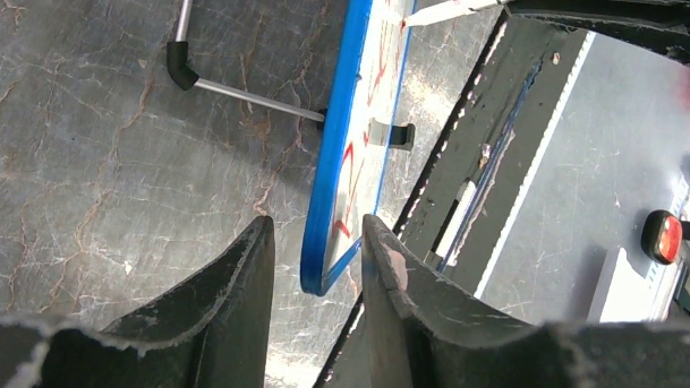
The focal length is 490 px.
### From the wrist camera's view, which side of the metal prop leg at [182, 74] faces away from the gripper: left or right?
Left

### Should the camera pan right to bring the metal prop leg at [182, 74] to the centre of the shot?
No

